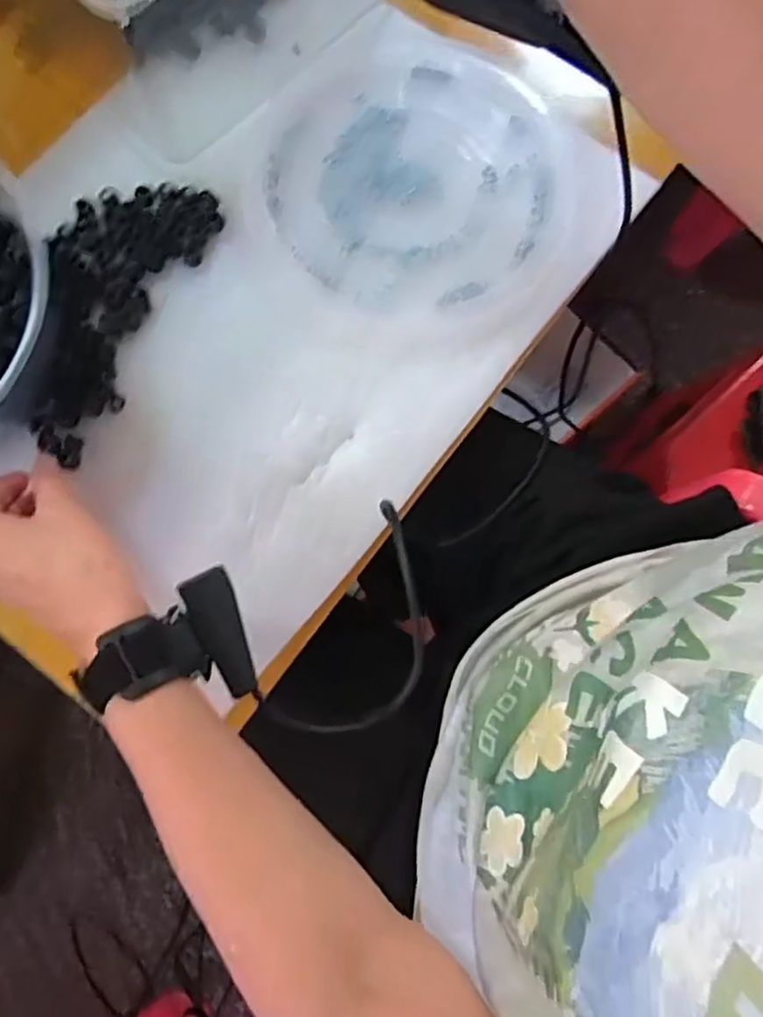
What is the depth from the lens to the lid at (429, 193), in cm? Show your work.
Opposite edges: (264, 177), (558, 177)
Physical size across the view ≈ 22.7 cm
Size in the image = 558 - 264 = 294 px
Focal length ≈ 680 px
Depth = focal length * physical size / size in the image = 680 * 22.7 / 294 = 52.5 cm
